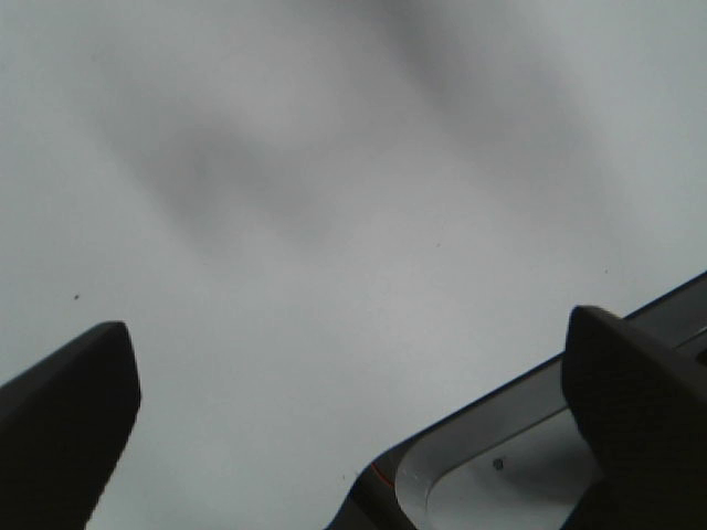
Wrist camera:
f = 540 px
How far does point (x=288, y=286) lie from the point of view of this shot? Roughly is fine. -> About 218 millimetres from the camera.
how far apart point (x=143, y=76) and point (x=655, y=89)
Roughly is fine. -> Roughly 185 millimetres.
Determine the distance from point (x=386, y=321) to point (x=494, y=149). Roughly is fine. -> Estimated: 80 millimetres.
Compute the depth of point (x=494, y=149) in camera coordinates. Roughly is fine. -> 205 millimetres from the camera.
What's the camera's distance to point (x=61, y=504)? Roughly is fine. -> It's roughly 93 millimetres from the lens.
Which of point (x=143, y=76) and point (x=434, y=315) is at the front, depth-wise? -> Point (x=143, y=76) is nearer the lens.
